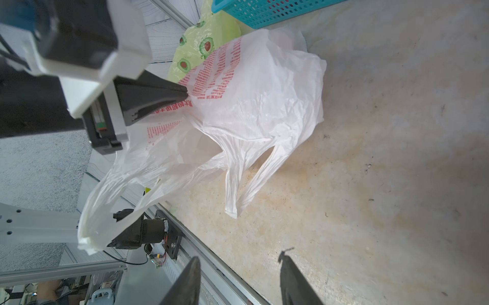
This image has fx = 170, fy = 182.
the bag at column 264, row 92 fingertip range:
12.5 cm
